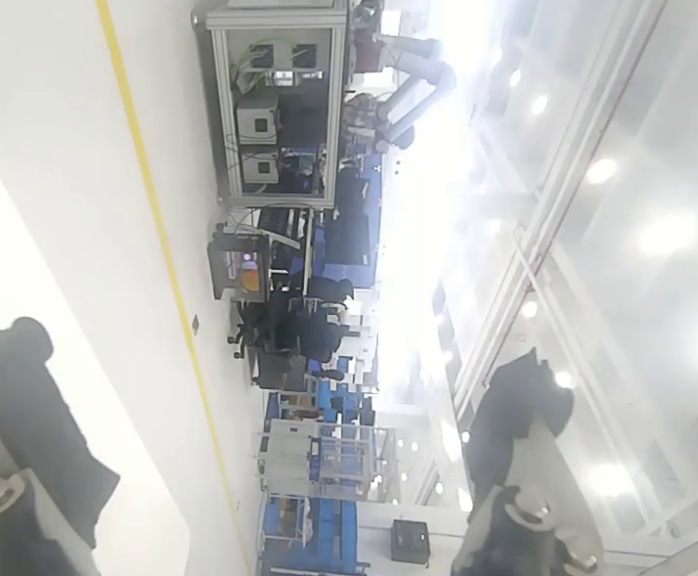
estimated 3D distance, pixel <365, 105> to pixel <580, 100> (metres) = 2.7
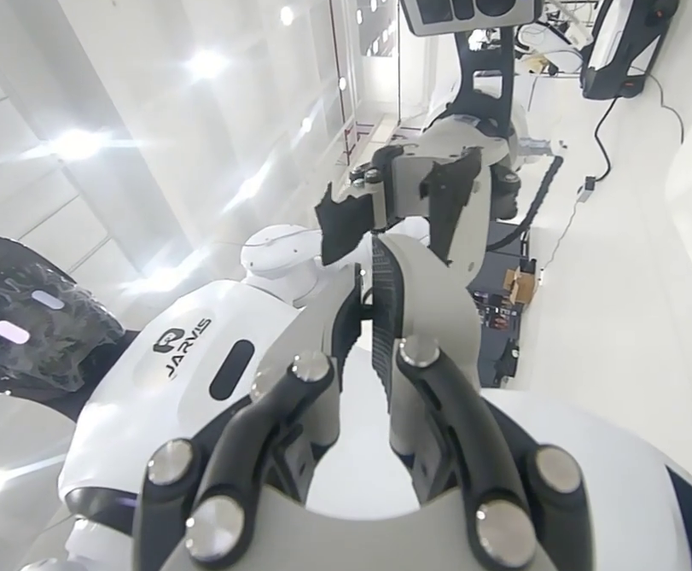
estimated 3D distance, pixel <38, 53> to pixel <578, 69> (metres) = 4.4
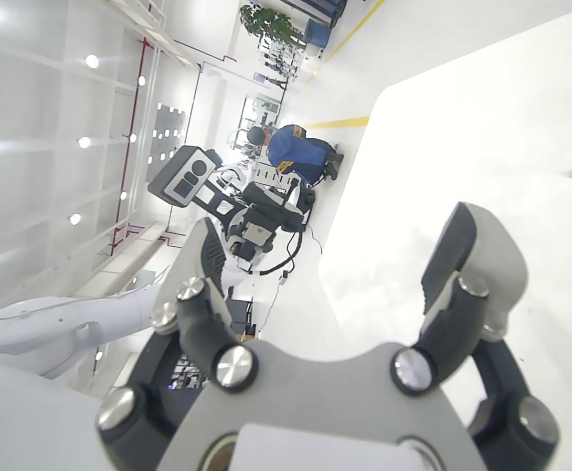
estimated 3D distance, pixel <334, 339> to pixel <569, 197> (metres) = 2.0
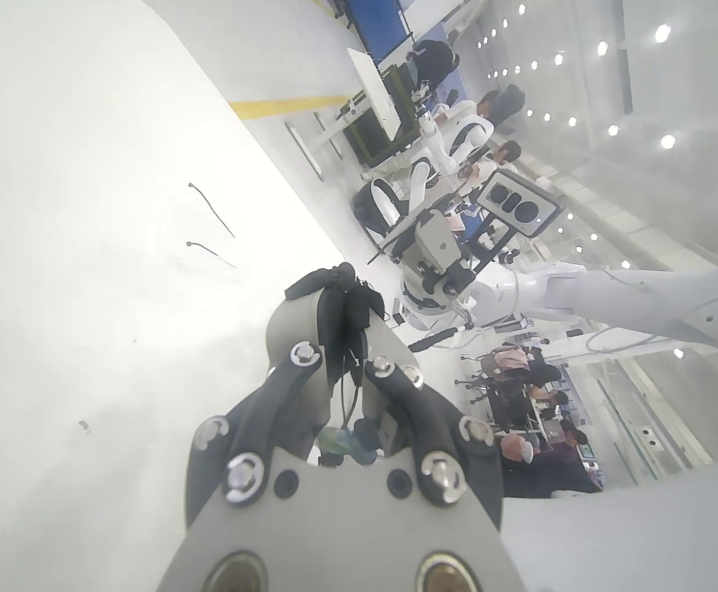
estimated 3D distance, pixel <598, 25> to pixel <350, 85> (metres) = 3.8
